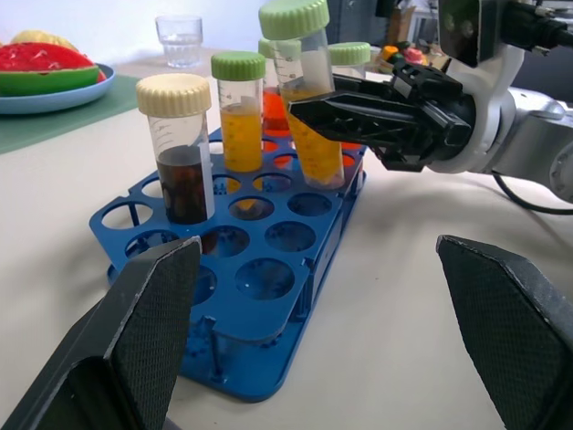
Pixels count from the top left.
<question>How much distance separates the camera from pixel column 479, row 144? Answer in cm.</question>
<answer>Roughly 22.3 centimeters.</answer>
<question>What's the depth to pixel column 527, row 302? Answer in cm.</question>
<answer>Somewhere near 6.4 centimeters.</answer>
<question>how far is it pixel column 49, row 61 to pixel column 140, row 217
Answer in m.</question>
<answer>I get 0.359 meters.</answer>
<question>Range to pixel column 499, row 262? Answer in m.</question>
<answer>Close to 0.073 meters.</answer>
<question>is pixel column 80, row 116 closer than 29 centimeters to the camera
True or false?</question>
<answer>false</answer>
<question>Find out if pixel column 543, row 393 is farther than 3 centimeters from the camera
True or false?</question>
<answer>true</answer>
